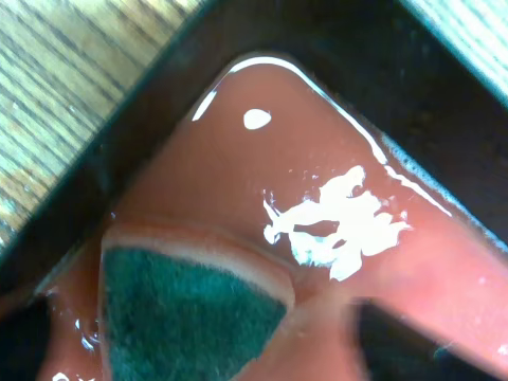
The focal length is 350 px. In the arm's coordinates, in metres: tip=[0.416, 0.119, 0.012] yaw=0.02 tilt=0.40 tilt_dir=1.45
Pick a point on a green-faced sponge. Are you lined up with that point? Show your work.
Green-faced sponge: pixel (184, 311)
Spot straight below the gripper: (202, 312)
Offset right in the picture ≈ -0.005 m
Offset up in the picture ≈ 0.000 m
Picture right, in the arm's axes = (cos(yaw), sin(yaw)) = (cos(0.02), sin(0.02)) = (1.000, 0.020)
Picture up, in the arm's axes = (-sin(yaw), cos(yaw)) = (-0.020, 1.000)
Move = offset right * picture right + offset up * picture up = -0.005 * (1.000, 0.020) + 0.000 * (-0.020, 1.000) = (-0.005, 0.000) m
Goal = tip + move = (0.416, 0.119) + (-0.005, 0.000) = (0.411, 0.119) m
Distance to move = sqrt((-0.005)^2 + 0.000^2) = 0.005 m
Lined up (within 0.02 m)? 0.005 < 0.02, so yes
